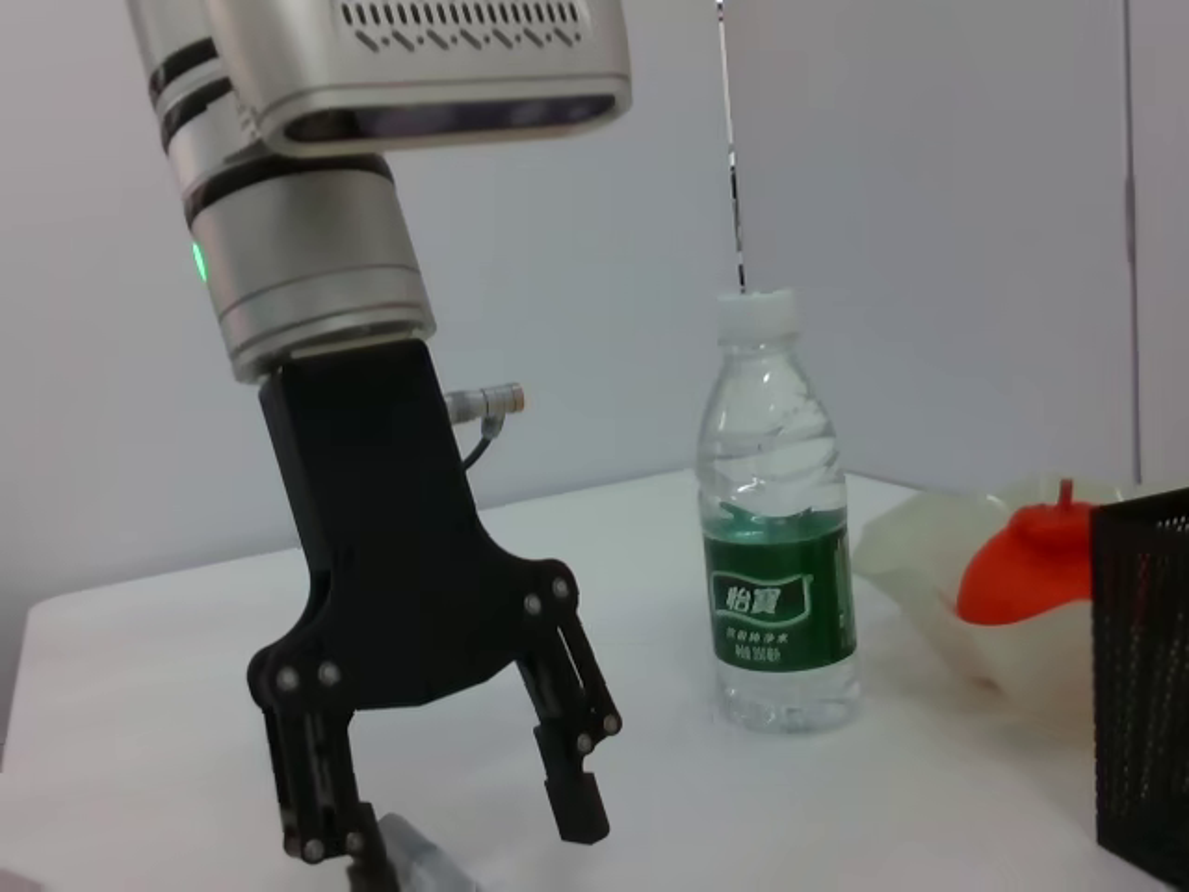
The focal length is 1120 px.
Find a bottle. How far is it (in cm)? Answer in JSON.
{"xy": [777, 532], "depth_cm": 43.4}
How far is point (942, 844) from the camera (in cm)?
36.7
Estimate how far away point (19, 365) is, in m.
0.789
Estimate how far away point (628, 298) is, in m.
0.970
